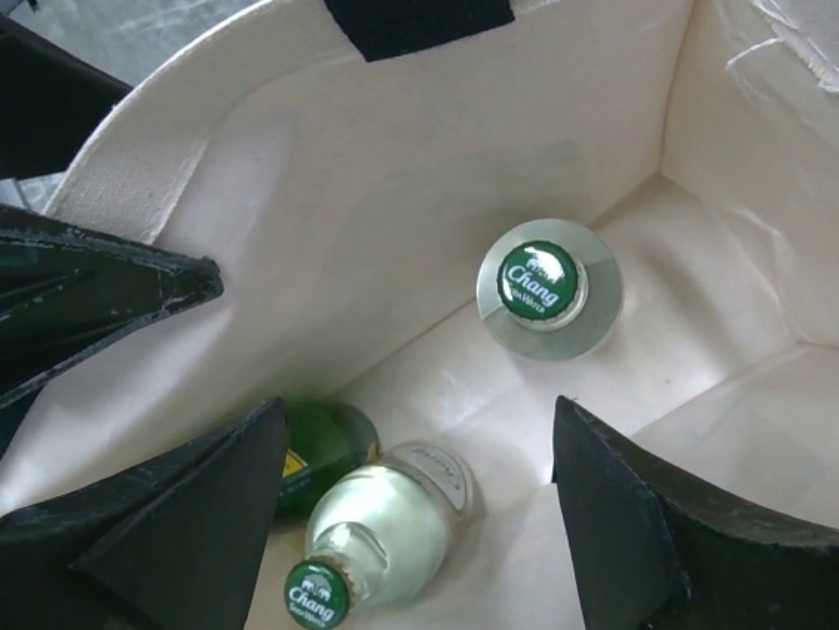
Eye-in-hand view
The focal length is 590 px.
Operator: Is the beverage seen at column 382, row 534's width under 0.15 m? Write 1 for yes and 0 for no.
Robot: 1
Operator: Compare the green bottle with the beverage seen at column 382, row 534: which one is closer to the camera?
Robot: The beverage, by the look of it.
Operator: Tell me how far it is between the green bottle seen at column 331, row 437 and the beverage seen at column 382, row 534. In m, please.
Robot: Straight line: 0.089 m.
